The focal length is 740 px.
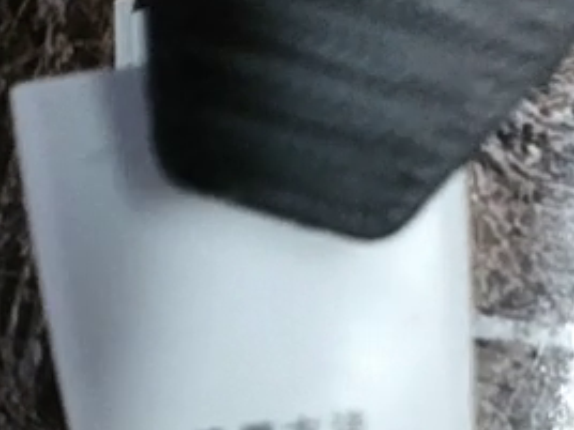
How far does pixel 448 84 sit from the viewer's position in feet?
0.131

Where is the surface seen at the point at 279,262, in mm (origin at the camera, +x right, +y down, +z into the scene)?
(0, 3, 46)

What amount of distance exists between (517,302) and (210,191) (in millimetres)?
78

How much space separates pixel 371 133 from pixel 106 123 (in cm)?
1.6

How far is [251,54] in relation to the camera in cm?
3.9

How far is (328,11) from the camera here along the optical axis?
0.038 m

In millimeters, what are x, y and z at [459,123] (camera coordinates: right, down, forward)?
(10, -5, 41)

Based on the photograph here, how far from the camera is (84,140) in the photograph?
44 millimetres

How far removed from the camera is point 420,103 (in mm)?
40

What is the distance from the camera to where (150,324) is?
45mm

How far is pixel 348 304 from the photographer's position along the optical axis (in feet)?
0.153

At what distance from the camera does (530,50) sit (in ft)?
0.129

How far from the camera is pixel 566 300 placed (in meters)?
0.108

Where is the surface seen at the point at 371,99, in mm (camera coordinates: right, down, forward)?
(5, -6, 40)
